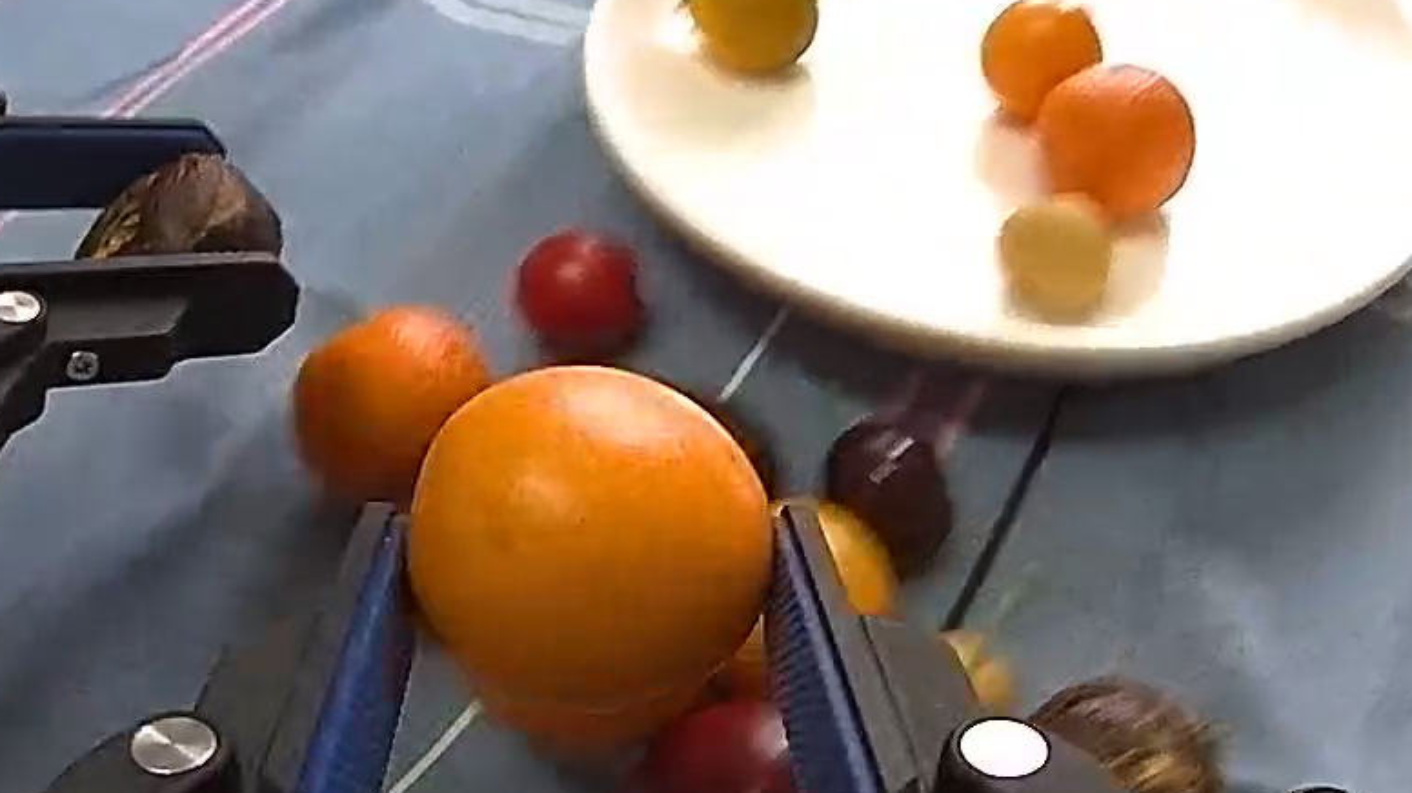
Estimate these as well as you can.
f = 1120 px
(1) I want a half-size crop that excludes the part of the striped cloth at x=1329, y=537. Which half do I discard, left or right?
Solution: Right
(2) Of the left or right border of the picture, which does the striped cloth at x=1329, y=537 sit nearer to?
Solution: Right
